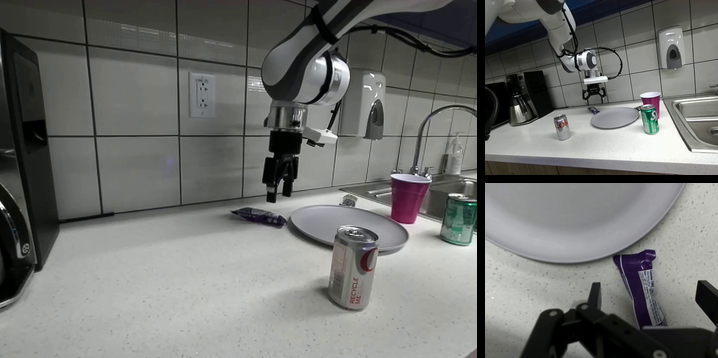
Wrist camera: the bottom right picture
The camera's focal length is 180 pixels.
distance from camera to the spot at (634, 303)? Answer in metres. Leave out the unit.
0.212
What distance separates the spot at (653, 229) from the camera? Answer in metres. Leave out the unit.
0.203
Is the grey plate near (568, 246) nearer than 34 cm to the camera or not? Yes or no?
yes
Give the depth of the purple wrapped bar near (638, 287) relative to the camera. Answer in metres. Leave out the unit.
0.203
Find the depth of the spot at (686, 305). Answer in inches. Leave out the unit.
9.4
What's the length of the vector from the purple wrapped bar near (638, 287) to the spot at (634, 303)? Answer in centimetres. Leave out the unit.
2.2
